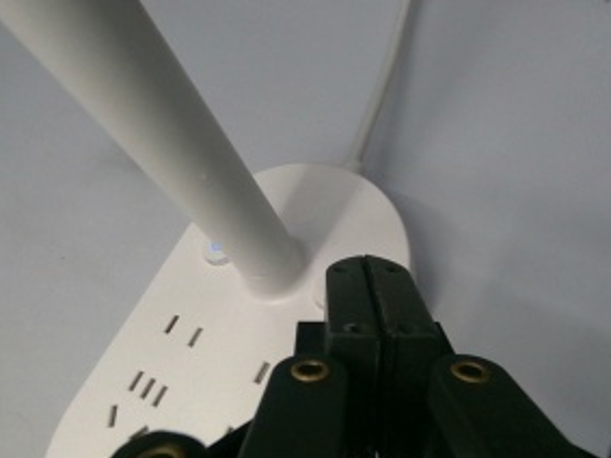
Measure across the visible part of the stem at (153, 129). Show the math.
Actual size ≈ 2.1 cm
Edge pixels: (127, 154), (195, 91)
Size in the image = √((195 − 127)² + (154 − 91)²) = 93 px
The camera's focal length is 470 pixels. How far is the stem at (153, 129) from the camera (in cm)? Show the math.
Distance from the camera = focal length × actual size / size in the image = 470 × 2.1 / 93 = 10.6 cm
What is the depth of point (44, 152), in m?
0.306
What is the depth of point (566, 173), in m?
0.193
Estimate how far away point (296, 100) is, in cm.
25.7
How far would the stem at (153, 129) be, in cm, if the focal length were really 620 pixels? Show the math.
Distance from the camera = focal length × actual size / size in the image = 620 × 2.1 / 93 = 14.0 cm
